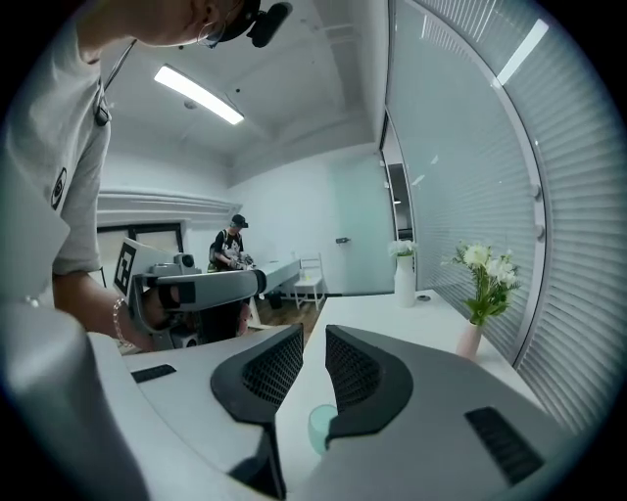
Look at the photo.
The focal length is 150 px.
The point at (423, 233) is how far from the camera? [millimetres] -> It's 936 mm away.
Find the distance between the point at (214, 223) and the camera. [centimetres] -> Somewhere near 261.9 cm.
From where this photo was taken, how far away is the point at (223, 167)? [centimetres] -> Close to 262.1 cm.
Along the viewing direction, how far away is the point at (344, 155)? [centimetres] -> Roughly 203.7 cm.
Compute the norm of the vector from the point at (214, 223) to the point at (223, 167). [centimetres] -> Looks like 123.4 cm.
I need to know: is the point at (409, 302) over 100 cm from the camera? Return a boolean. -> false
